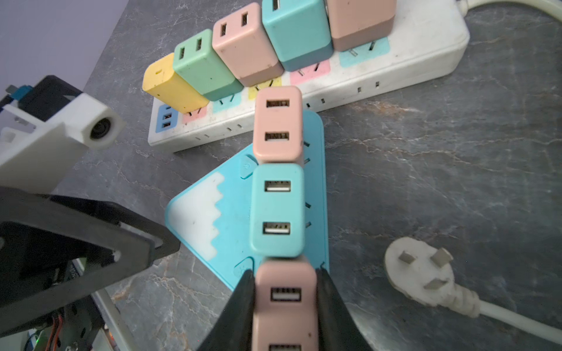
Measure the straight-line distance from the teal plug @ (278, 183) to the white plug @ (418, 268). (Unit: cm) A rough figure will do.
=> 9 cm
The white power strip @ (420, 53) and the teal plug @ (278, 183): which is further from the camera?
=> The white power strip
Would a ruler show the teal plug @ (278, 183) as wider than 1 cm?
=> Yes
